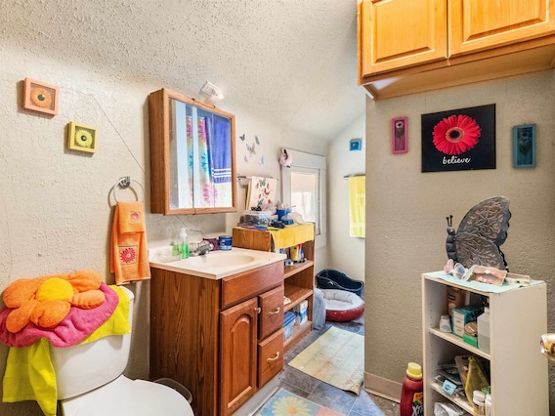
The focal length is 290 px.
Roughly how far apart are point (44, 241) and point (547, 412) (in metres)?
2.28

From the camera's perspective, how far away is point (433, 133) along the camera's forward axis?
162 centimetres

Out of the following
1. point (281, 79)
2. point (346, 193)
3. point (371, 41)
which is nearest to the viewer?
point (371, 41)

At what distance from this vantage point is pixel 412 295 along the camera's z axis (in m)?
1.71

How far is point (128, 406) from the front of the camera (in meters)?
1.16

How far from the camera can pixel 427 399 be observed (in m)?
1.35

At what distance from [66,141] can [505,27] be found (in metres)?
2.01

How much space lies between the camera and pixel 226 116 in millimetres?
2012

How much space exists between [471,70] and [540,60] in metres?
0.27

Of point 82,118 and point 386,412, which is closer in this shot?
point 82,118

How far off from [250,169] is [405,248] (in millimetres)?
1353

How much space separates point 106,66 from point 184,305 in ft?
4.14

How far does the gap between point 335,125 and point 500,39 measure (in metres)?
2.16

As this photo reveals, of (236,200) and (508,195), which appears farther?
(236,200)

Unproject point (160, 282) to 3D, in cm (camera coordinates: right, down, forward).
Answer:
(-66, 42, 163)

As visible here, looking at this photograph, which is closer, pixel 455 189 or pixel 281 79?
pixel 455 189

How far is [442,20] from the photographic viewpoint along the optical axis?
4.40 feet

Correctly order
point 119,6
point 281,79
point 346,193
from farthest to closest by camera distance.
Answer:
point 346,193 → point 281,79 → point 119,6

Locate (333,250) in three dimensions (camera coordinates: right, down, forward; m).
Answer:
(0.74, 0.56, 3.77)

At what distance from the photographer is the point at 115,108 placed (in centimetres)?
152

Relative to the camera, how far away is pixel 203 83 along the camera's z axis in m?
1.83

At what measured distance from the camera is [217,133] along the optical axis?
6.48ft

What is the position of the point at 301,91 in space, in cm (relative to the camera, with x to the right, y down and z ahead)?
(20, -98, 240)
